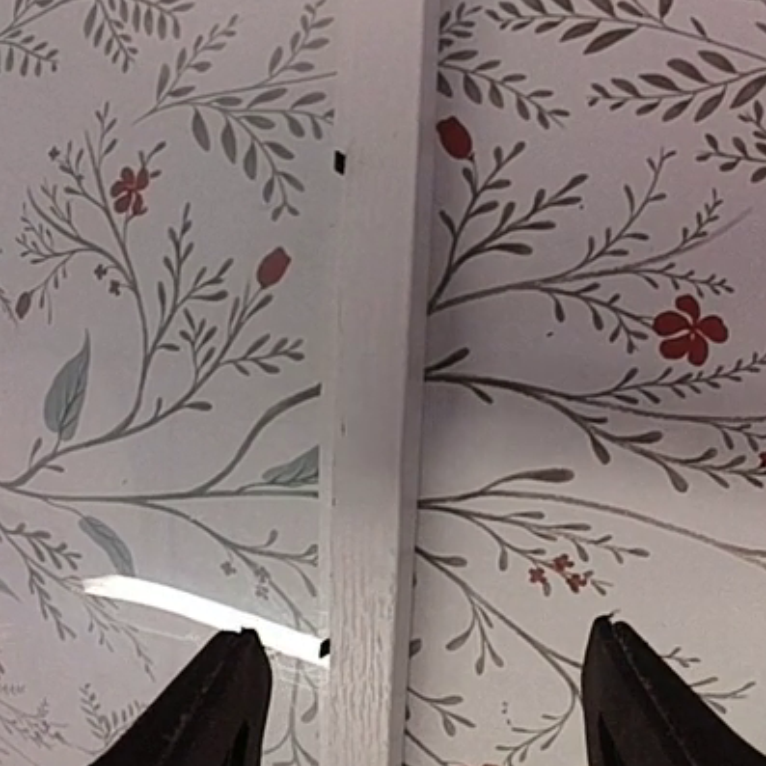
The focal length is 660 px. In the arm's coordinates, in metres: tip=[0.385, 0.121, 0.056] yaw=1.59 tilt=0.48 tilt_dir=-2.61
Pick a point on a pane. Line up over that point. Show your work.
Pane: pixel (68, 188)
Where the gripper would land: (473, 554)
Gap right in the picture ≈ -0.110 m
Gap up in the picture ≈ 0.091 m
Picture right, in the arm's axes = (cos(yaw), sin(yaw)) = (cos(1.59), sin(1.59)) = (-0.019, 1.000)
Picture up, in the arm's axes = (-sin(yaw), cos(yaw)) = (-1.000, -0.019)
Move = gap right × picture right + gap up × picture up = -0.110 × (-0.019, 1.000) + 0.091 × (-1.000, -0.019) = (-0.089, -0.112) m
Goal = tip + move = (0.385, 0.121) + (-0.089, -0.112) = (0.296, 0.009) m
Length of the move = √((-0.089)² + (-0.112)²) = 0.143 m
Lined up before moving (within 0.02 m)? 0.143 ≥ 0.02, so no
